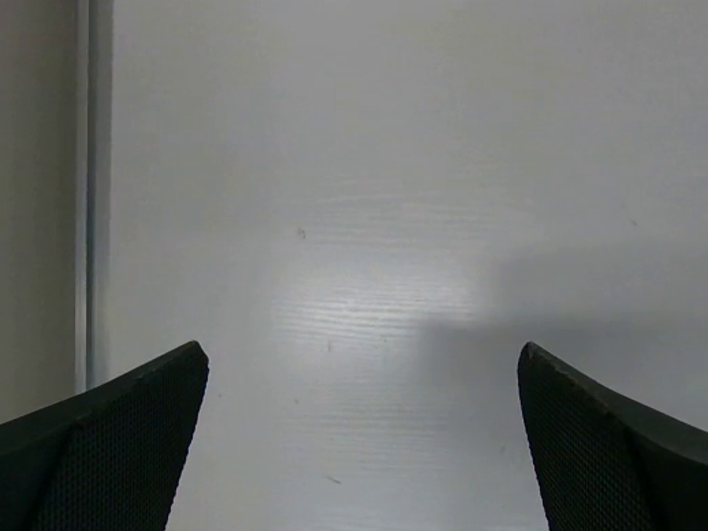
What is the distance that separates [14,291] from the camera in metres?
0.407

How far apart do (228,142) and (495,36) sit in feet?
0.647

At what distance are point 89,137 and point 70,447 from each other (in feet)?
1.371

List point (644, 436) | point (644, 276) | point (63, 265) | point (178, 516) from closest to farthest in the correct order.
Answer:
point (644, 436) → point (644, 276) → point (178, 516) → point (63, 265)

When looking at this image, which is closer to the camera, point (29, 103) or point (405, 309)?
point (405, 309)

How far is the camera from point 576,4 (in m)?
0.339

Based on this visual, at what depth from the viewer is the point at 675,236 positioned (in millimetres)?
314

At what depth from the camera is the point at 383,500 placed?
0.348 m

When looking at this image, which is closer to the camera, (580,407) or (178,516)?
(580,407)

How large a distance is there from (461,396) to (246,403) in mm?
150

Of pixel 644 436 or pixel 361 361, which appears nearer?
pixel 644 436

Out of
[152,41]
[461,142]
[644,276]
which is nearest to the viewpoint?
[644,276]

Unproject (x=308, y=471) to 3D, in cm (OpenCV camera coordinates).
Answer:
(-3.1, 14.1, 36.2)

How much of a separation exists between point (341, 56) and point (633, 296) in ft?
0.819

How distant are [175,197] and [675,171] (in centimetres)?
33.8

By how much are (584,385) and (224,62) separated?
0.370 meters

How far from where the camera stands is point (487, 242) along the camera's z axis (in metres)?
0.343

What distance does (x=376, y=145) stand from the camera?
36.7 centimetres

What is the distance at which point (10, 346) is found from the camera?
0.403 m

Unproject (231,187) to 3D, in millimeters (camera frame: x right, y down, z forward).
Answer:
(-87, -55, 393)

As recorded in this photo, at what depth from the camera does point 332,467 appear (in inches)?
14.10

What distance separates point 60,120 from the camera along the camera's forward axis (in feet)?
1.493

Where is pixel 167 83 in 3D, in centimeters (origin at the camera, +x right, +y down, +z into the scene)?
(-13.9, -13.5, 41.2)
